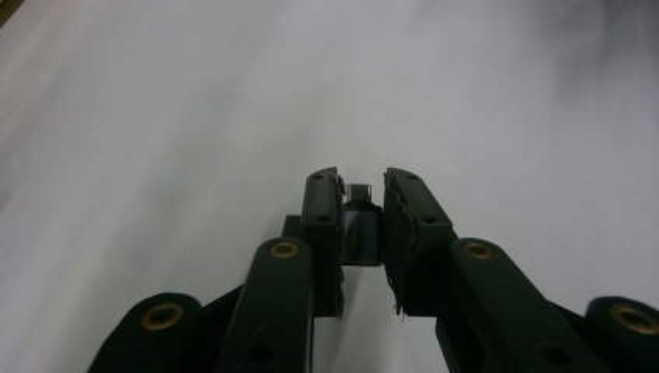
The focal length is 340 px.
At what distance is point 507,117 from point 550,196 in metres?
0.04

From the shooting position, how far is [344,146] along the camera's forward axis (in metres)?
0.15

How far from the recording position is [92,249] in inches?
5.07

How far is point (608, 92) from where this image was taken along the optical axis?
0.541 ft

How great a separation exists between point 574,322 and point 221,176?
0.408 feet

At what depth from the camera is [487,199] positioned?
0.14m

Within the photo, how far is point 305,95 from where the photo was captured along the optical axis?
15.8 centimetres

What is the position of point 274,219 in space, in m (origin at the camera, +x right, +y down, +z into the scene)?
(-0.022, 0.013, 0.135)

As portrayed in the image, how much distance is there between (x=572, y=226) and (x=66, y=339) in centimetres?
19.7

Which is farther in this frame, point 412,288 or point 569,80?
point 569,80

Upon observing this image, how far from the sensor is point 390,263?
0.09 metres

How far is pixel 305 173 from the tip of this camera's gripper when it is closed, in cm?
3.8

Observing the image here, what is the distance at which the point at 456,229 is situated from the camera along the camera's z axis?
0.14 metres

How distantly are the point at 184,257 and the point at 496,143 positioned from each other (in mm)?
141

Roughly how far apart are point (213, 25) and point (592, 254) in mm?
203

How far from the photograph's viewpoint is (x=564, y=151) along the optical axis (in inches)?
5.98

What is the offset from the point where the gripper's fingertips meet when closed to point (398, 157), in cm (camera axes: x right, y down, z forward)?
(2.1, -2.0, 3.4)

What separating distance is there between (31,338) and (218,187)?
8.1 centimetres

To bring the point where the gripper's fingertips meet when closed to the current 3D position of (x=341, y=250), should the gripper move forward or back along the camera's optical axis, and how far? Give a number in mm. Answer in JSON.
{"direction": "back", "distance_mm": 27}

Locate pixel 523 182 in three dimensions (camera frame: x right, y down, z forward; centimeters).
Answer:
(8.4, -0.2, 14.5)

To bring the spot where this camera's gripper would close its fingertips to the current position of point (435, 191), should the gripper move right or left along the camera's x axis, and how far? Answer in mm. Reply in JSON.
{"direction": "right", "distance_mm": 35}

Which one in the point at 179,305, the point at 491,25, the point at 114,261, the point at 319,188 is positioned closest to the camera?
the point at 179,305

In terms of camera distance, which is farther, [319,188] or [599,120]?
[599,120]

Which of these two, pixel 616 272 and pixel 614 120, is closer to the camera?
pixel 616 272

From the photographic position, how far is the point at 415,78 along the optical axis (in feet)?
0.54

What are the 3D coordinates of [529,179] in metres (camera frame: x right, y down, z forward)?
(0.087, -0.003, 0.146)

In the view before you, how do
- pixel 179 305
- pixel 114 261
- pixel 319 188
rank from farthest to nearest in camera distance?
pixel 114 261
pixel 319 188
pixel 179 305
